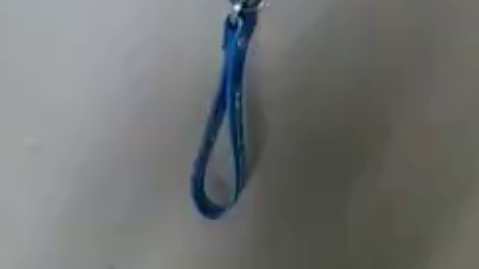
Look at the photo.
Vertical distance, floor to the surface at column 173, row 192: 0 mm
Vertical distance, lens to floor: 345 mm
